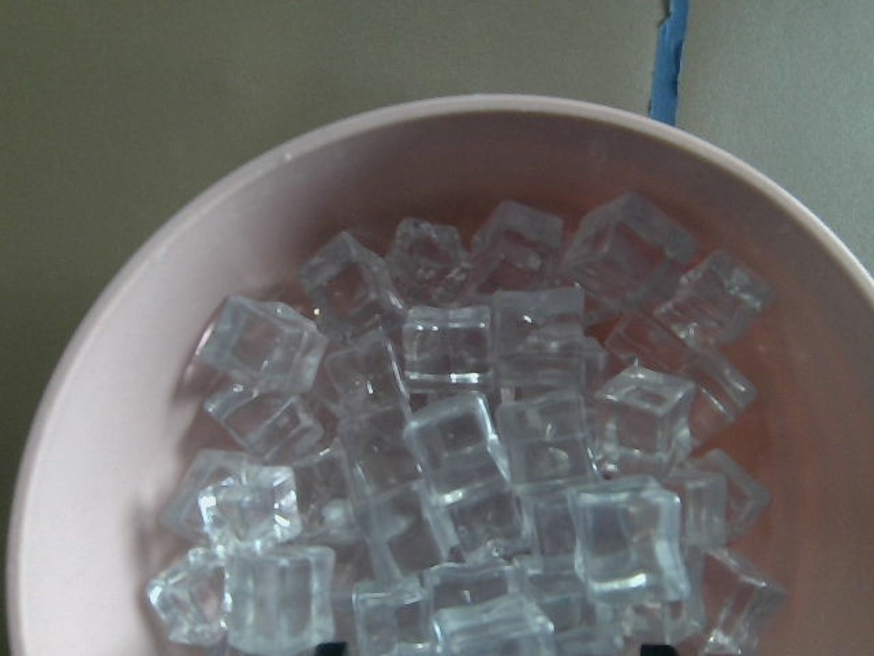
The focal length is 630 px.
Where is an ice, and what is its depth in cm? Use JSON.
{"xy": [268, 347], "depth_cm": 16.8}
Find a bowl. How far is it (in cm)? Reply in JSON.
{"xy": [114, 440], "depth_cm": 14.7}
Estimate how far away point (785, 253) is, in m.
0.141
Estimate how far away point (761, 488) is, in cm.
18.6
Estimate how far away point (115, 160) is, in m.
0.221
